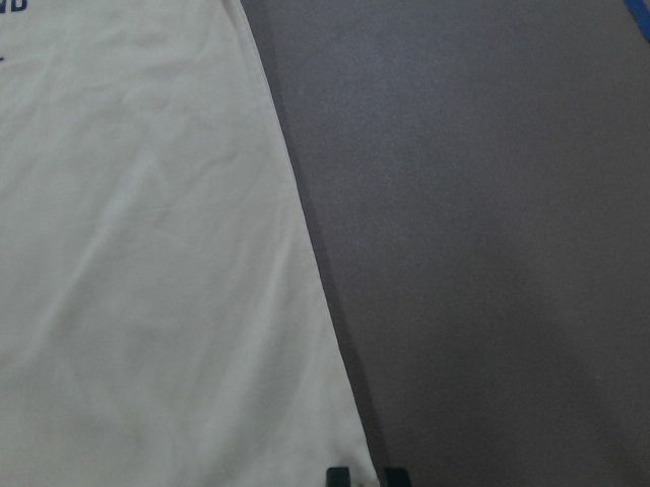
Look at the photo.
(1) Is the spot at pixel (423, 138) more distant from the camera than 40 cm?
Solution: nope
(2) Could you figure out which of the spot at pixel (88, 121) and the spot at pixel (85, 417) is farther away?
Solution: the spot at pixel (88, 121)
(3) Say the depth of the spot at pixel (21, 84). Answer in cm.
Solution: about 21.9 cm
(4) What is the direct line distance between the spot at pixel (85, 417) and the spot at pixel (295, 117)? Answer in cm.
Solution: about 14.8 cm
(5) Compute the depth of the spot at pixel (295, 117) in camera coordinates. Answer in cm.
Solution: about 21.6 cm
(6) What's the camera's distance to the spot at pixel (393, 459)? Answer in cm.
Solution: about 16.1 cm
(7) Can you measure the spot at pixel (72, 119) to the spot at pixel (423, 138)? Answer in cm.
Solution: about 15.9 cm
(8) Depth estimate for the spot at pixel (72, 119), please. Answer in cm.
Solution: about 21.3 cm
